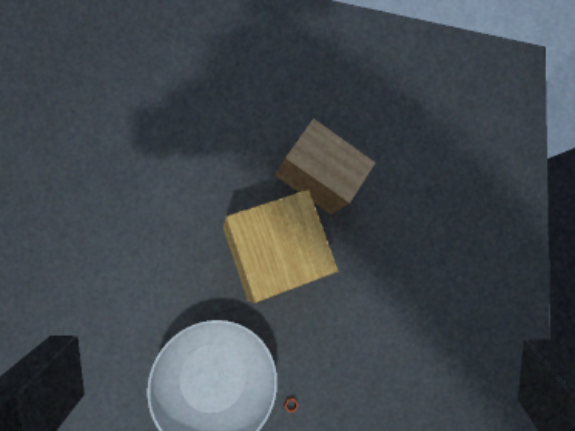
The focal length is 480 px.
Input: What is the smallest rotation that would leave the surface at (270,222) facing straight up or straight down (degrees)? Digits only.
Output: 0
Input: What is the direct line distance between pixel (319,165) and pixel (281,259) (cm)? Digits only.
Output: 7.7
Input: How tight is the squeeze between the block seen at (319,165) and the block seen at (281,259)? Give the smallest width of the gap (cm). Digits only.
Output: 1.2
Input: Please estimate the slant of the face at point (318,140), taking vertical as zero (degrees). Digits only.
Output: 90
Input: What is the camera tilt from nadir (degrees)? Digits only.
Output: 13
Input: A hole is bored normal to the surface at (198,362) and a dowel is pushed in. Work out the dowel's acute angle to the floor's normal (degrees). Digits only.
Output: 1
